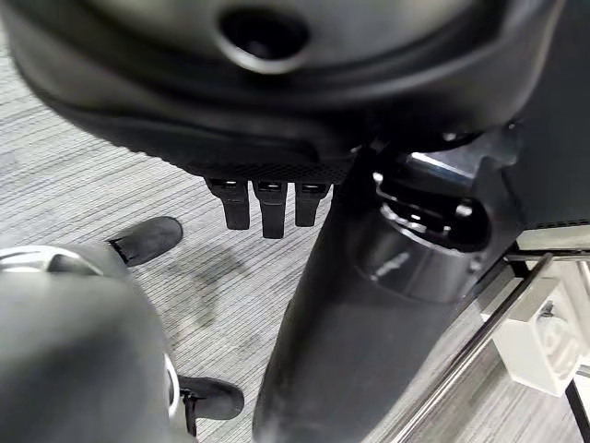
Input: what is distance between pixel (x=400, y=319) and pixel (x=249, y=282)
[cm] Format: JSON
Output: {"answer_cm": 57.3}
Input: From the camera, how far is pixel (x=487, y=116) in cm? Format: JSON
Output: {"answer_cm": 5.7}
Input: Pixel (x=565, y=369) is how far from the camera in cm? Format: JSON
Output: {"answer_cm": 76.7}
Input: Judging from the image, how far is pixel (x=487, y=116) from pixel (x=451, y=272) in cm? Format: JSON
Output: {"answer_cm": 3.4}
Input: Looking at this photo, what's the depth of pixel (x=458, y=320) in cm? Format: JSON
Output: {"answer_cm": 82.6}
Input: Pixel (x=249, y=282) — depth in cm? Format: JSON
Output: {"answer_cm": 61.5}
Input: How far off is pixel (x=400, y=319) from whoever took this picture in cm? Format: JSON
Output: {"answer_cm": 7.1}
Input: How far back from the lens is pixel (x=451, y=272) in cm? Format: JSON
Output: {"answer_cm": 6.5}
